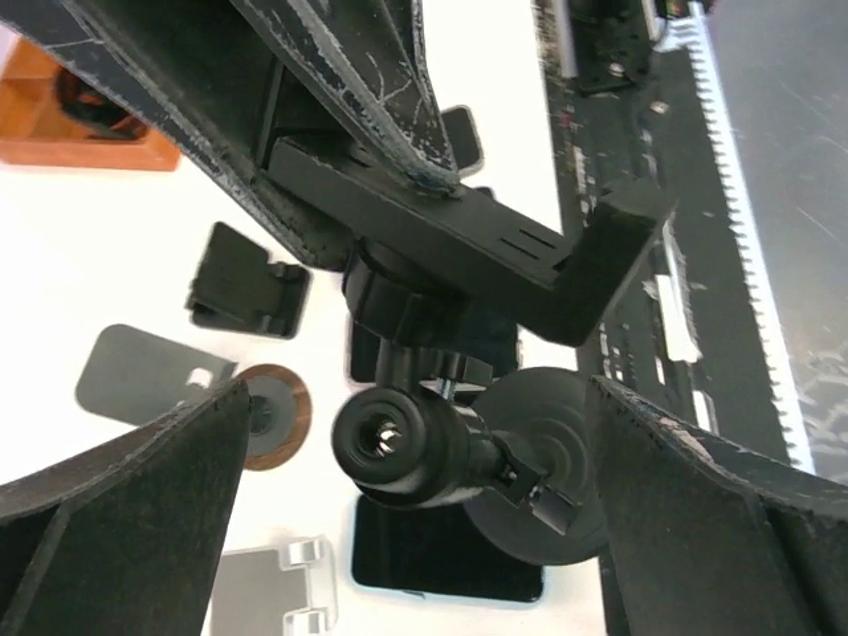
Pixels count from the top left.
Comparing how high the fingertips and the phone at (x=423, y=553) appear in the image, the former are higher.
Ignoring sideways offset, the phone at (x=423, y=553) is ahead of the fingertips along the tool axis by 6 cm.
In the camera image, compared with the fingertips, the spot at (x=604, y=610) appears lower.
